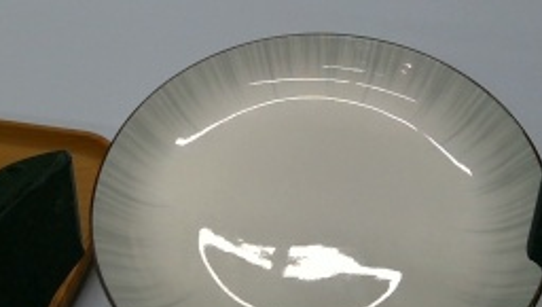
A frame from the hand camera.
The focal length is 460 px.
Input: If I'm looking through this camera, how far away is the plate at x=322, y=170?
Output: 22.4 centimeters.
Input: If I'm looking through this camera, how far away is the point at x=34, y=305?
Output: 7.3 centimeters.
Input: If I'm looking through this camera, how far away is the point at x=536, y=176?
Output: 17.9 centimeters.
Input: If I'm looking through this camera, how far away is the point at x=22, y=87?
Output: 28.7 centimeters.
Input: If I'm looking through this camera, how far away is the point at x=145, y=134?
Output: 21.7 centimeters.
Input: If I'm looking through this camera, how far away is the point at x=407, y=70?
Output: 23.1 centimeters.
